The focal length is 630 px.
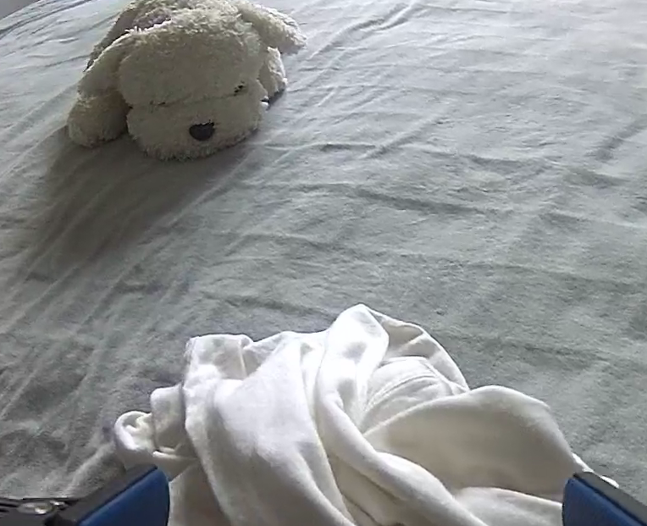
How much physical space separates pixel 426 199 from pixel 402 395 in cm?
23.4

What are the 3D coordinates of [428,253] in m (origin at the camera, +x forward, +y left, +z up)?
(0.365, -0.061, 0.006)

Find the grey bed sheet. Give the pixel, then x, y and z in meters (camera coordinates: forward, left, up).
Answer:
[532,202], at (0.390, -0.133, 0.041)

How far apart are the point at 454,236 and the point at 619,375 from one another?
5.42 inches

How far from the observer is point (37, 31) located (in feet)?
3.66

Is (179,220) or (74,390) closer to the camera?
(74,390)

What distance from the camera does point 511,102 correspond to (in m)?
0.52

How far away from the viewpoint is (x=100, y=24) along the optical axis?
3.384ft

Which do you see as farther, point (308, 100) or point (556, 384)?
point (308, 100)

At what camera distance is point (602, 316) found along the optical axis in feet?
0.99

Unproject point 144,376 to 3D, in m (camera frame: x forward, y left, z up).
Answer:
(0.311, 0.092, -0.057)

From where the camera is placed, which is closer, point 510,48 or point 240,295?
point 240,295

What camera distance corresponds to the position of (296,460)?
0.555 ft

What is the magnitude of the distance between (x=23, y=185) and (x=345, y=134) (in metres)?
0.29

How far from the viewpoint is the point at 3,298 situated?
1.284 feet

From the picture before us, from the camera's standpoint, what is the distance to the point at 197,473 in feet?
0.62

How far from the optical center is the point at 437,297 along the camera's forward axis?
0.33 m

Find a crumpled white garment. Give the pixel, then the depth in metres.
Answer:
[362,464], 0.166 metres

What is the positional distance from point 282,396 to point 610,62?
550 millimetres
